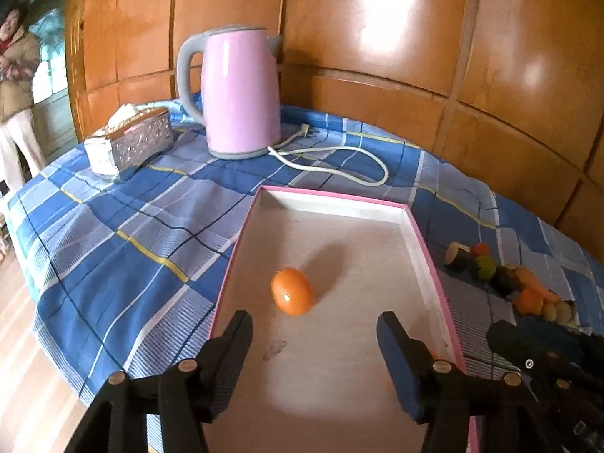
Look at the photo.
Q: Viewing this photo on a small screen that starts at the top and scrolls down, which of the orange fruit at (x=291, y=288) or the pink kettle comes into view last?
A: the orange fruit
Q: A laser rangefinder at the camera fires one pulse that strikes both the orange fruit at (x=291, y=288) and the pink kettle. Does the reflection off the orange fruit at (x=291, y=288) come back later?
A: no
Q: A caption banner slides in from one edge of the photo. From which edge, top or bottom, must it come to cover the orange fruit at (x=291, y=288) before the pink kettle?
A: bottom
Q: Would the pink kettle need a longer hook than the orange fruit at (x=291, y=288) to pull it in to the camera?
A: yes
